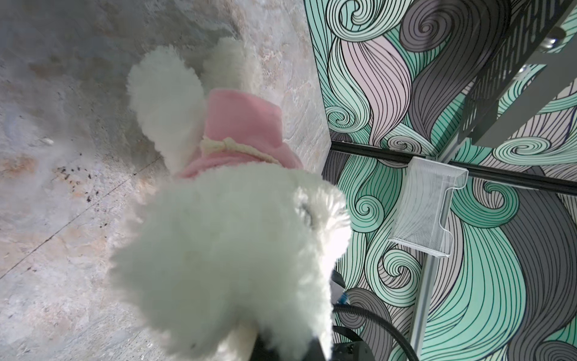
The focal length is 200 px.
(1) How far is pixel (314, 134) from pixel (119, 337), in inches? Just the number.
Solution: 22.2
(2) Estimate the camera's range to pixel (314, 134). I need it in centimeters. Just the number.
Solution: 62.0
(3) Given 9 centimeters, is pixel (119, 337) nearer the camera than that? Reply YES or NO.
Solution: NO.
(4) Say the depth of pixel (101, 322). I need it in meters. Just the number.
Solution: 0.187
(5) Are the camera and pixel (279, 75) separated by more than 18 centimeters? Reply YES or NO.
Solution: YES.
